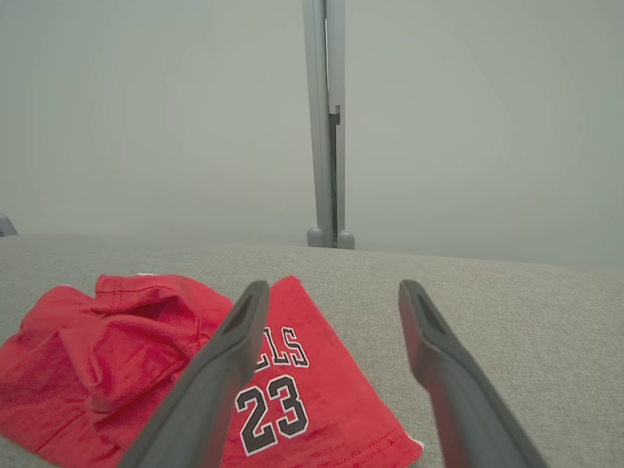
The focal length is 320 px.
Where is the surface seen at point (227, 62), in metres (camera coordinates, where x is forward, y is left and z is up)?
(0.647, 0.161, 0.328)

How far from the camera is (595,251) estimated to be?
619 mm

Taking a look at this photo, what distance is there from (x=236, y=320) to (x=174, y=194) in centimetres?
80.3

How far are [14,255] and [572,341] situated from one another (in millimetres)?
681

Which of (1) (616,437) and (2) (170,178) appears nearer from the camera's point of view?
(1) (616,437)

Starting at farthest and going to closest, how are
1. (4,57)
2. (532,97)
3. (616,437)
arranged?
(4,57), (532,97), (616,437)

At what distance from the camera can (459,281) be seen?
0.349 m

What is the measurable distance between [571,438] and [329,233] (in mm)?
619

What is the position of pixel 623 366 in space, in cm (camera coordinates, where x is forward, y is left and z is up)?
(22.8, -24.7, -10.5)

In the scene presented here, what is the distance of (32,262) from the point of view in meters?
0.436

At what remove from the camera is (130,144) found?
780 millimetres

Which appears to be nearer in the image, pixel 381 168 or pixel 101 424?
pixel 101 424

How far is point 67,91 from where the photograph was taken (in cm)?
75.3

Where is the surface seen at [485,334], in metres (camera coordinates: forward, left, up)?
(0.266, -0.151, -0.087)

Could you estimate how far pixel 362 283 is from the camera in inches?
13.73

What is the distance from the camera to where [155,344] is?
0.201 m

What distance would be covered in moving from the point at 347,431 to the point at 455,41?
0.597 m

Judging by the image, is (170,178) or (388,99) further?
(170,178)

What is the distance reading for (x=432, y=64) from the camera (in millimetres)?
555

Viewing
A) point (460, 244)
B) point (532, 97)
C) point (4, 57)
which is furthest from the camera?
point (4, 57)

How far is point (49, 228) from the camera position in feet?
3.192

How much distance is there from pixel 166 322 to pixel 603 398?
0.311 meters

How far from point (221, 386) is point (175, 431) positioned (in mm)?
13
